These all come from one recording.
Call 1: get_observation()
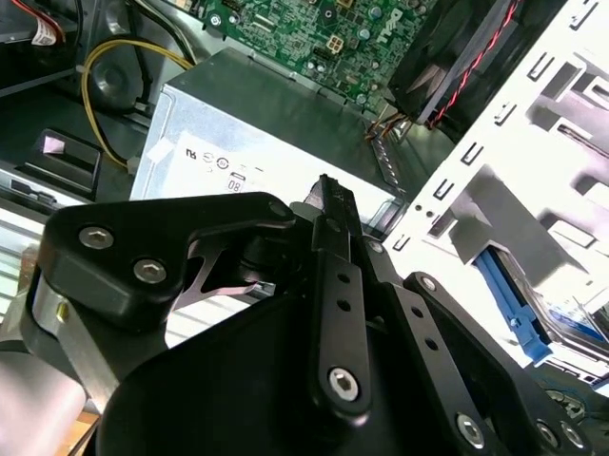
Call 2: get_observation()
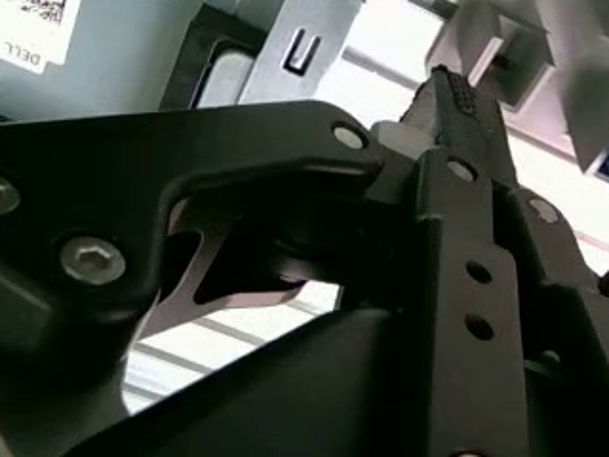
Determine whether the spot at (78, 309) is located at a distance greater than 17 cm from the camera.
Nope.
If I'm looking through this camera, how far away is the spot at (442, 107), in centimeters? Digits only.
14.6
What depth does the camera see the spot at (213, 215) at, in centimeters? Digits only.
10.5
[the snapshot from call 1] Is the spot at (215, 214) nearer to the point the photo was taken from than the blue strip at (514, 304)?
Yep.
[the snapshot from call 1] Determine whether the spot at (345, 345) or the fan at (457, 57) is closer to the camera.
spot at (345, 345)
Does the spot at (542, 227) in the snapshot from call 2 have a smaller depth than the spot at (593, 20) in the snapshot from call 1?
Yep.
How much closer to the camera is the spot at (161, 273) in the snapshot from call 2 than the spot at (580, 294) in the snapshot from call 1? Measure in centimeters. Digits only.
36.0
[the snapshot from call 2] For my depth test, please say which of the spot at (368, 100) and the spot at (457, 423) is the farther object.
spot at (368, 100)
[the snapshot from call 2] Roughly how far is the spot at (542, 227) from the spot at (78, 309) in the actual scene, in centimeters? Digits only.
7.5
